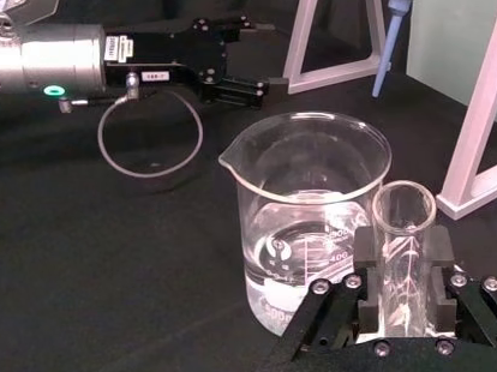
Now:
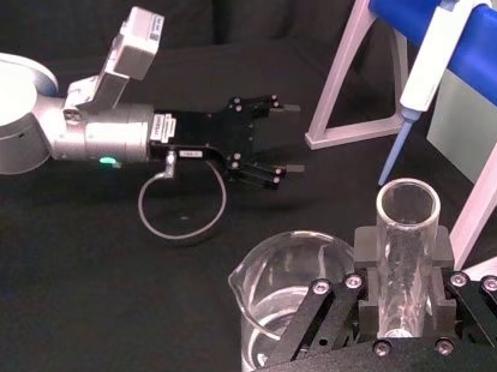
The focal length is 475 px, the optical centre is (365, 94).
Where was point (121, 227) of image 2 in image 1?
[79, 182]
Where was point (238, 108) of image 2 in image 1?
[204, 28]
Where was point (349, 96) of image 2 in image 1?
[319, 50]
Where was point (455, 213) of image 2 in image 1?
[454, 134]
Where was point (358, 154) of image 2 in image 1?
[340, 94]
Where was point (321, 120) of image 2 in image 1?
[295, 61]
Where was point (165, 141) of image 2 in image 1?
[122, 61]
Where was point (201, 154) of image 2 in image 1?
[167, 76]
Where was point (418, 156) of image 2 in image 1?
[402, 90]
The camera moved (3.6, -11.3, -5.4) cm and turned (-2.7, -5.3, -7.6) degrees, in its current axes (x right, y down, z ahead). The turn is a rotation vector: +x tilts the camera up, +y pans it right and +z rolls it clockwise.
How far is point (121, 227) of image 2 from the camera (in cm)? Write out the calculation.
Match in image 1: (79, 182)
Lens distortion: small
Without the rotation = (79, 182) rotated by (2.7, 5.3, 7.6) degrees = (130, 122)
Parallax in y = 122 - 227 = -105 px
Pixels from centre = 122 - 94 = 28 px
Depth = (focal length · move down - pixels from centre · move ahead) / parallax = (475 · (-11.3) - 28 · (-5.4)) / (-105) = (-5367.5 - (-151.2)) / (-105) = -5216.3 / (-105) = 49.7 cm
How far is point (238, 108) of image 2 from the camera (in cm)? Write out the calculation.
Match in image 1: (204, 28)
Lens distortion: small
Without the rotation = (204, 28) rotated by (2.7, 5.3, 7.6) degrees = (262, -11)
Parallax in y = -11 - 108 = -119 px
Pixels from centre = -11 - 94 = -105 px
Depth = (focal length · move down - pixels from centre · move ahead) / parallax = (475 · (-11.3) - (-105) · (-5.4)) / (-119) = (-5367.5 - 567) / (-119) = -5934.5 / (-119) = 49.9 cm
